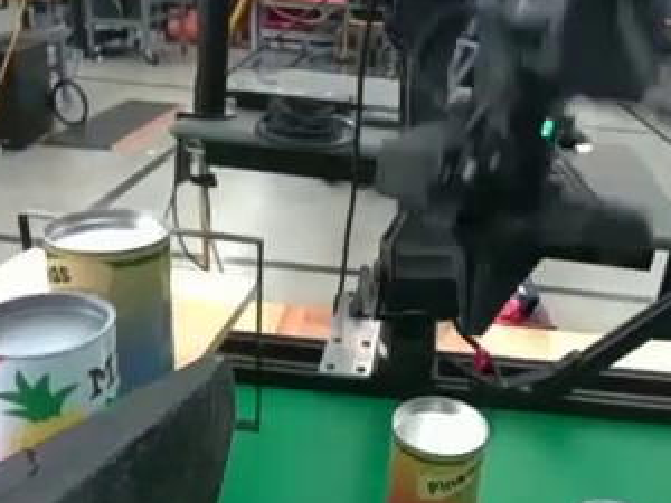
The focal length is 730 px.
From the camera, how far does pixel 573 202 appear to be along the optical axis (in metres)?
0.368

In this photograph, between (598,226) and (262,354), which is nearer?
(598,226)

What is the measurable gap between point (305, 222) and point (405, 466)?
2820 millimetres

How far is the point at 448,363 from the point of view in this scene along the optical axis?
71.7 cm

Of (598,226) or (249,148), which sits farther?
(249,148)

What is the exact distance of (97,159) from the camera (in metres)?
3.942

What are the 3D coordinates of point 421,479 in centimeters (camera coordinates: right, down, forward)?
(5.8, 15.2, 47.6)

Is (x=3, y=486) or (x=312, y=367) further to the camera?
(x=312, y=367)

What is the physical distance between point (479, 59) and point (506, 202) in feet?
0.273

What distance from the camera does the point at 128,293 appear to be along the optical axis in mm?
397

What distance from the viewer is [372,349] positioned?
28.83 inches

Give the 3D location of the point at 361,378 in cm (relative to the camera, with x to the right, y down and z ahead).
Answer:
(2.7, 12.3, 69.8)

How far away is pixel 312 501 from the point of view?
56.1cm

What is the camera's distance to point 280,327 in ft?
2.604

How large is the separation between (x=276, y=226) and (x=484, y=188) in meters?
2.851

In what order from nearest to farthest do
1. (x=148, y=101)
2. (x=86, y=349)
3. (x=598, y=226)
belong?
1. (x=86, y=349)
2. (x=598, y=226)
3. (x=148, y=101)

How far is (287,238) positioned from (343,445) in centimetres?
250.4

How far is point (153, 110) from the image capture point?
4.877 meters

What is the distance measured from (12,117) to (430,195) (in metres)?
3.897

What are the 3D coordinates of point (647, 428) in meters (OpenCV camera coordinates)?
(0.297, 0.168, 0.658)

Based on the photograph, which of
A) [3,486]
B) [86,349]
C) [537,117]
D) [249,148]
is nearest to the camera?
[3,486]

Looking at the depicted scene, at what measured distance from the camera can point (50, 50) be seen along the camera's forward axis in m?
4.215
